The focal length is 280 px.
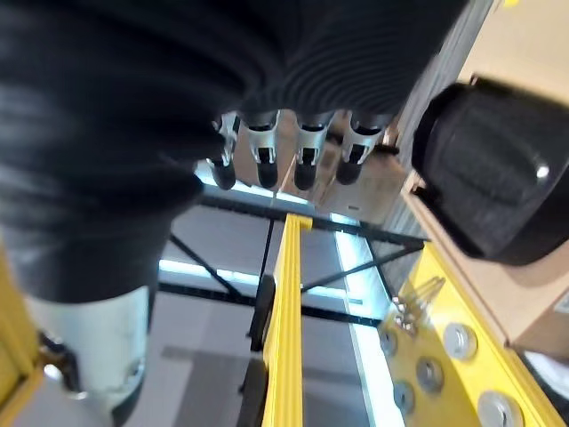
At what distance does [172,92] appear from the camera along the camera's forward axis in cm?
6.1

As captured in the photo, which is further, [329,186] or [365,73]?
[329,186]

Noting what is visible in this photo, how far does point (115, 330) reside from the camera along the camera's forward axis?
0.453ft

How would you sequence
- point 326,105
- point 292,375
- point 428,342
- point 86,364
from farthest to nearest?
point 428,342 → point 292,375 → point 86,364 → point 326,105

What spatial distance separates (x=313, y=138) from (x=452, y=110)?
329 mm

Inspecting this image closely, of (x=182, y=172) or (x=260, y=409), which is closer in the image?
(x=182, y=172)

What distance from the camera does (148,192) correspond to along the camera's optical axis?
7.9 centimetres

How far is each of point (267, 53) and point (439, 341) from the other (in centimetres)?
92.7

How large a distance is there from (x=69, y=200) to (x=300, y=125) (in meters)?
0.104

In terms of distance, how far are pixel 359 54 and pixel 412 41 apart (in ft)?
0.049

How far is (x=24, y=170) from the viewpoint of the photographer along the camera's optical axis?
0.065 meters

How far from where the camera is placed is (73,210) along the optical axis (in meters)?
0.071

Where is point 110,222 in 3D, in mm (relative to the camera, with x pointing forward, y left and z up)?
(77, 45, 1)

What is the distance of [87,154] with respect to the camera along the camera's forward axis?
6.4cm

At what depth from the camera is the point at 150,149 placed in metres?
0.069

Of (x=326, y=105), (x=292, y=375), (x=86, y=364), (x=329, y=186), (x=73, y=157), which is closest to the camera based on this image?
(x=73, y=157)

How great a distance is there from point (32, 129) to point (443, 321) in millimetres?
929

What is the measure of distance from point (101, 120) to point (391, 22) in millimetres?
71

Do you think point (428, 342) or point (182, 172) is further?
point (428, 342)

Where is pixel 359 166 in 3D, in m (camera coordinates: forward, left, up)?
(0.196, -0.061, 0.042)

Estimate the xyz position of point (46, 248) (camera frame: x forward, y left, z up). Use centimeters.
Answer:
(10.2, 8.2, -0.8)

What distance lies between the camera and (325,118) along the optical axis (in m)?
0.127

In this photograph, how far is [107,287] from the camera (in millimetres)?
115
